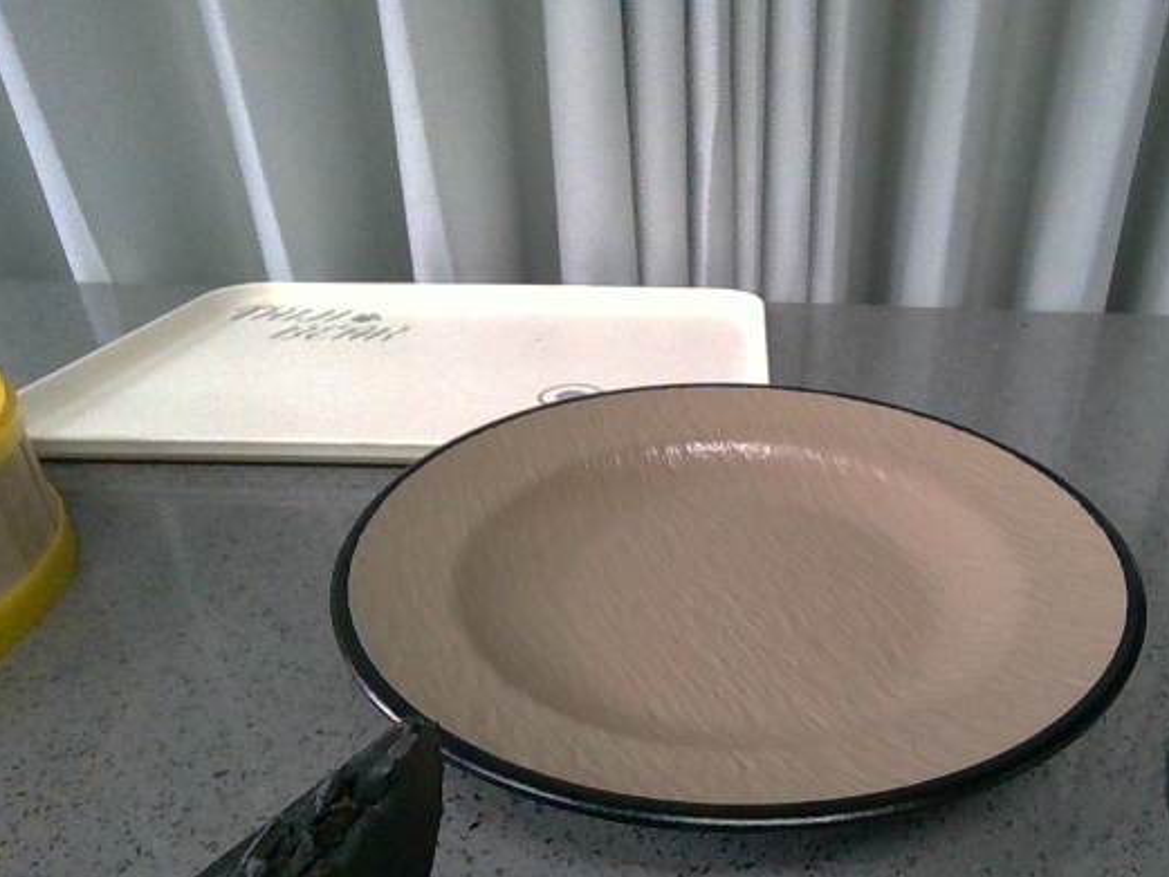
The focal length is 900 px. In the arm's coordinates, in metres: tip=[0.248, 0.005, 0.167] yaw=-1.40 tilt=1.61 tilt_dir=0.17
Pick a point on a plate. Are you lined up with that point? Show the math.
Plate: pixel (734, 591)
Going straight down, the gripper lands: below the image
Gap right in the image ≈ -0.004 m
Gap up in the image ≈ 0.174 m
Image right, in the arm's axes = (cos(yaw), sin(yaw)) = (cos(-1.40), sin(-1.40)) = (0.170, -0.985)
Image up, in the arm's axes = (-sin(yaw), cos(yaw)) = (0.985, 0.170)
Move = gap right × image right + gap up × image up = -0.004 × (0.170, -0.985) + 0.174 × (0.985, 0.170) = (0.171, 0.034) m
New position = tip + move = (0.248, 0.005) + (0.171, 0.034) = (0.419, 0.039) m
Length of the move = √(0.171² + 0.034²) = 0.174 m
Lined up (within 0.02 m)? 0.174 ≥ 0.02, so no
